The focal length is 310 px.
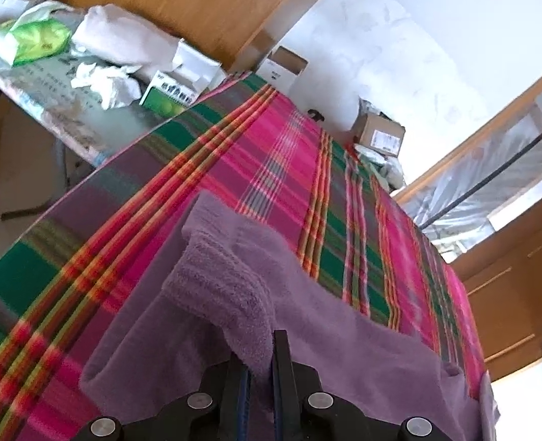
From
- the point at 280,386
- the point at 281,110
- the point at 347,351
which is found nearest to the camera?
the point at 280,386

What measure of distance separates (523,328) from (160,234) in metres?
1.75

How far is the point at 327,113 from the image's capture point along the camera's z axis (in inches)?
56.64

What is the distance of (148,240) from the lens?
197mm

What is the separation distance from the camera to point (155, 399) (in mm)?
122

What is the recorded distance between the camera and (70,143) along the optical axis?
36.0cm

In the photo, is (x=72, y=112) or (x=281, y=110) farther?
(x=281, y=110)

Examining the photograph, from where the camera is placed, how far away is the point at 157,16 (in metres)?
0.77

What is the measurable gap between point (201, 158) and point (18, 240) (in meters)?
0.18

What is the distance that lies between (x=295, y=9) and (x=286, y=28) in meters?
0.18

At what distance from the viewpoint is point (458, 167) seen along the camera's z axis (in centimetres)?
168.6

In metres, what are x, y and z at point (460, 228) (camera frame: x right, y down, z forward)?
(1.321, 0.020, 1.907)

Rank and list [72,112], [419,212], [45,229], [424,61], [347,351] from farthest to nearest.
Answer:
[419,212] > [424,61] > [72,112] > [347,351] > [45,229]

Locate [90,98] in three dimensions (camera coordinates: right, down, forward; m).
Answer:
(-0.286, -0.206, 0.419)

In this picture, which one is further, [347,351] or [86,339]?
[347,351]

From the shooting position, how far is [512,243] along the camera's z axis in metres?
1.60

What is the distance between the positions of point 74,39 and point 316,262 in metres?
0.57

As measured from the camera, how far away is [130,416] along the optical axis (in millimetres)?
109

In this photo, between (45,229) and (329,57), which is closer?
(45,229)

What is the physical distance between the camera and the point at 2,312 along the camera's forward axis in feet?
0.35

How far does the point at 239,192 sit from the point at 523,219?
7.175ft

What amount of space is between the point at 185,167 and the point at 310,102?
1301 millimetres

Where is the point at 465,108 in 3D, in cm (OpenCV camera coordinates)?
(93.4, -56.7, 124.1)
